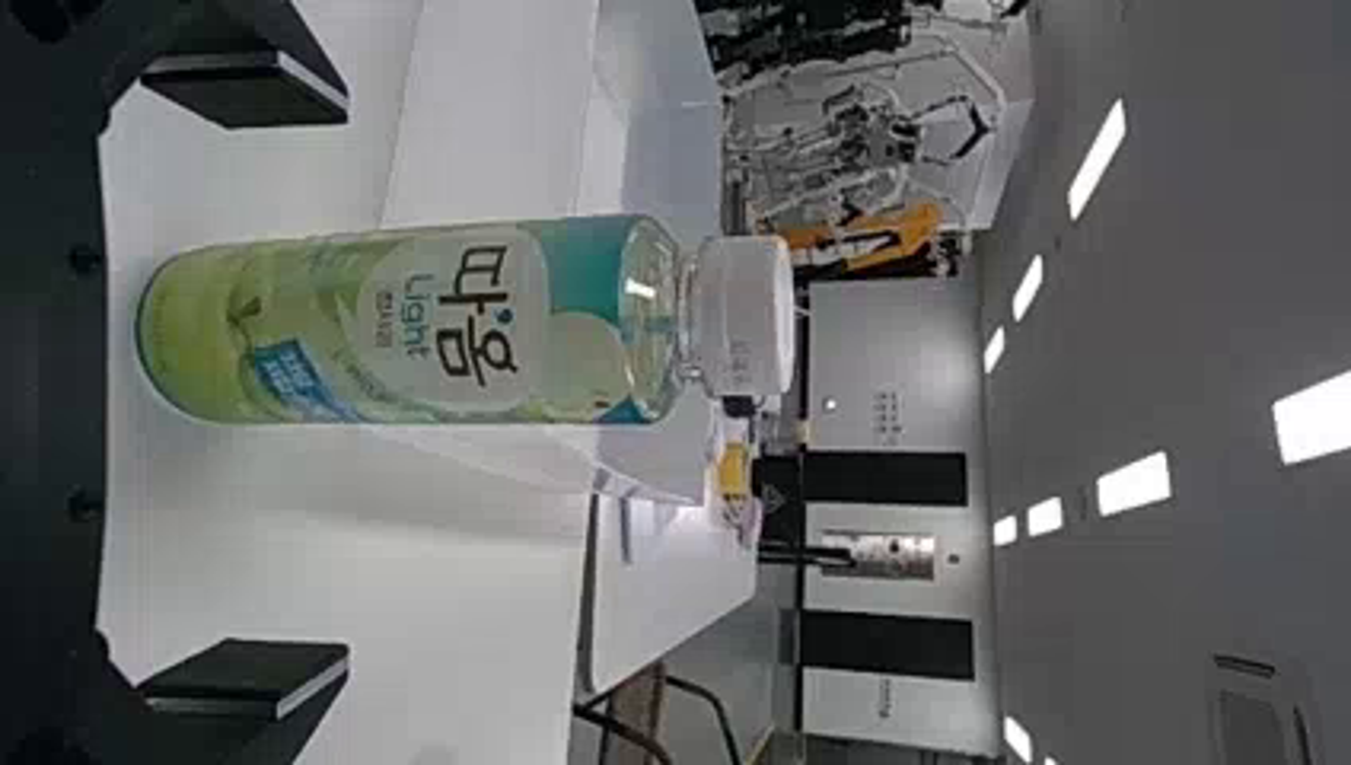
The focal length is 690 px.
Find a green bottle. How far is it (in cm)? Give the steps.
Location: (412, 326)
Endpoints: (465, 227), (465, 422)
Size in pixels = 422 − 227 = 195 px
True size ≈ 5.0 cm
Depth = focal length × true size ÷ size in pixels = 690 × 5.0 ÷ 195 = 17.7 cm
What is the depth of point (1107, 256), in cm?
488.6
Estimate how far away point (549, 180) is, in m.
0.27
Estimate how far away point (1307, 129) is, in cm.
289.3
